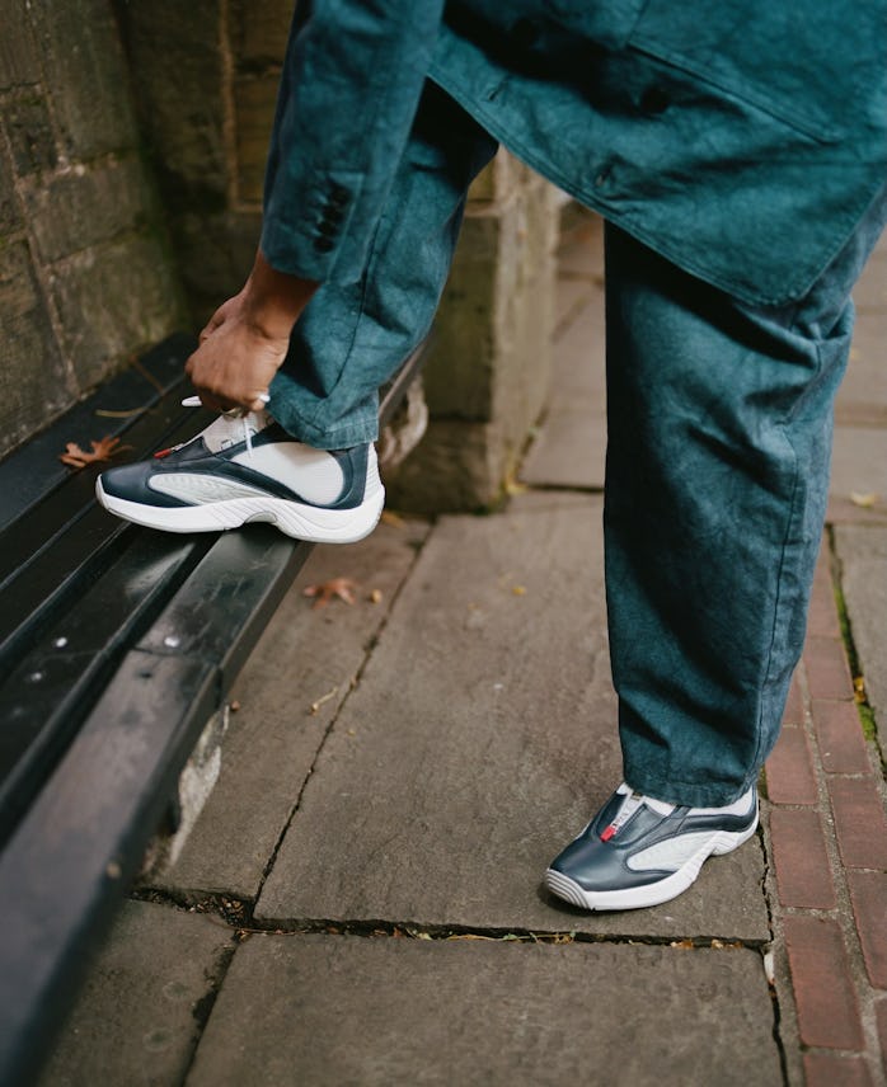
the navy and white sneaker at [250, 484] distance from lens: 1.61 m.
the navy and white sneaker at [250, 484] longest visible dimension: 0.29 m.
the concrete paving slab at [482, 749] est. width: 0.50 m.
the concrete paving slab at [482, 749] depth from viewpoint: 1.83 m.
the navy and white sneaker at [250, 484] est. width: 0.11 m.
